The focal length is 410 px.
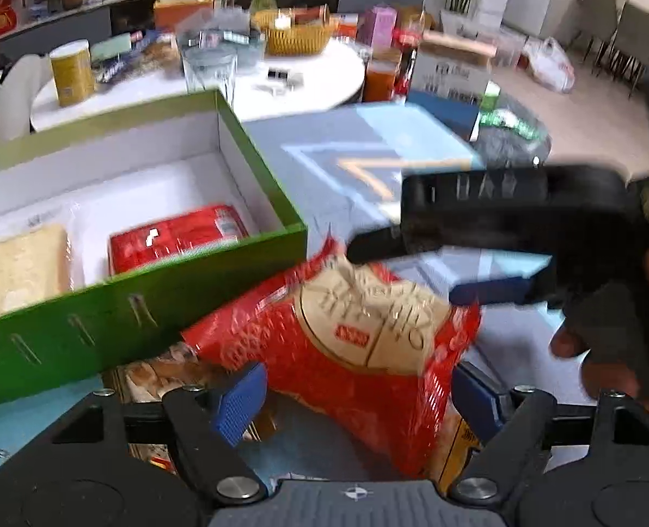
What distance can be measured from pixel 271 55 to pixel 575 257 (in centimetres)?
85.0

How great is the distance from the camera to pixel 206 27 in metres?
0.745

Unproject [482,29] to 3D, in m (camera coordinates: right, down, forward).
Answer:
(1.032, -1.597, 2.289)

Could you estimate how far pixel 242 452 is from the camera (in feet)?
0.601

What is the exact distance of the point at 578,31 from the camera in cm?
318.5

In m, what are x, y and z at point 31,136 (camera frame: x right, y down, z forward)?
(-0.247, -0.107, 0.266)

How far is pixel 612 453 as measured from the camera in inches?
2.25

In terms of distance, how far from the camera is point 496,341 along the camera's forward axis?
0.240 metres

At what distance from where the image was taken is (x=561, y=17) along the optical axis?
308.4 centimetres

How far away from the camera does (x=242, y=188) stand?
0.304 metres

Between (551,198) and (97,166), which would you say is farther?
(97,166)

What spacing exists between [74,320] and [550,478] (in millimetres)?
200

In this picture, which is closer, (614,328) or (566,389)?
(614,328)

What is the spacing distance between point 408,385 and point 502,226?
0.072 metres

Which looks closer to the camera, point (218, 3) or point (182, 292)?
point (182, 292)

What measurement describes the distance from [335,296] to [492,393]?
91mm

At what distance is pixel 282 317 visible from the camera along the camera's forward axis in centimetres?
17.2

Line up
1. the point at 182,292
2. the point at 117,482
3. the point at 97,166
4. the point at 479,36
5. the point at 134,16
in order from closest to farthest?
the point at 117,482 → the point at 182,292 → the point at 97,166 → the point at 134,16 → the point at 479,36

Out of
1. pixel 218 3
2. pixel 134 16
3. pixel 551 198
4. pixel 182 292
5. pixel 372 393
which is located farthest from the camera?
pixel 134 16

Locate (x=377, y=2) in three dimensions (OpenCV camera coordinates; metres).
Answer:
(0.300, -1.658, 2.195)

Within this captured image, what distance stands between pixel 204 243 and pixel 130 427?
164mm

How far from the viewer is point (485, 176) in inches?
4.71

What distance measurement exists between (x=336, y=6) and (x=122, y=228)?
242.2cm
